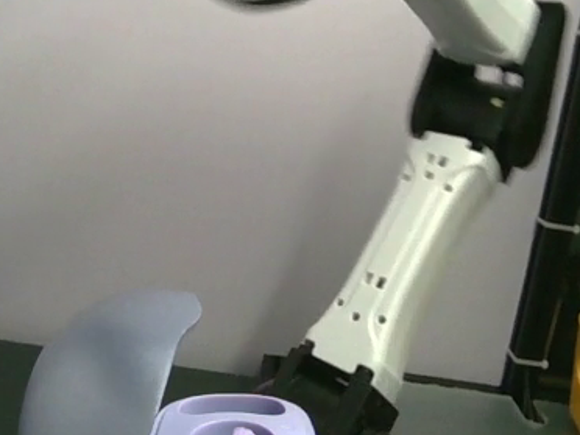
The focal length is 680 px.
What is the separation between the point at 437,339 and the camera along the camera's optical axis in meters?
0.830

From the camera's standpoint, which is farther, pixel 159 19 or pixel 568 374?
pixel 568 374

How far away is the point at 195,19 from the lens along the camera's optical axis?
725 millimetres

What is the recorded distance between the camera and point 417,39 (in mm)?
733

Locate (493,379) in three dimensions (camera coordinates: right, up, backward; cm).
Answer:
(24.0, -19.2, -84.3)

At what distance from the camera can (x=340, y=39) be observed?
0.735 meters

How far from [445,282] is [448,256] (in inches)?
12.55

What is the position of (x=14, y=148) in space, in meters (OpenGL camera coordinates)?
(-0.317, 0.078, -0.752)

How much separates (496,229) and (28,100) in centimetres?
55.2

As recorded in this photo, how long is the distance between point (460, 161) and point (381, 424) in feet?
0.637

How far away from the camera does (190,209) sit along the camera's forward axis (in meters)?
0.774

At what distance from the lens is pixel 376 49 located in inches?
29.09

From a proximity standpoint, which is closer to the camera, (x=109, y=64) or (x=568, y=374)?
(x=109, y=64)

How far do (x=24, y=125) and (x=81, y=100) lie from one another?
7.4 centimetres

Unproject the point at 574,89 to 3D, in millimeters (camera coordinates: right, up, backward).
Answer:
(302, 138, -743)

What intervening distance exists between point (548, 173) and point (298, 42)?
314mm

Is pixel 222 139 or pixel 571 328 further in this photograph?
pixel 571 328

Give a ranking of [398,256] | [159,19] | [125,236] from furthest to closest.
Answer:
1. [125,236]
2. [159,19]
3. [398,256]

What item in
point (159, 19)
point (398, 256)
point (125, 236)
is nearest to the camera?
point (398, 256)

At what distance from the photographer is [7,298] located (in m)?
0.794

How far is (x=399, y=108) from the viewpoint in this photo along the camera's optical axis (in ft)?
2.469

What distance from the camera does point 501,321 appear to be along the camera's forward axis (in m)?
0.825

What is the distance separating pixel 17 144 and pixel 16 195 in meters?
0.061
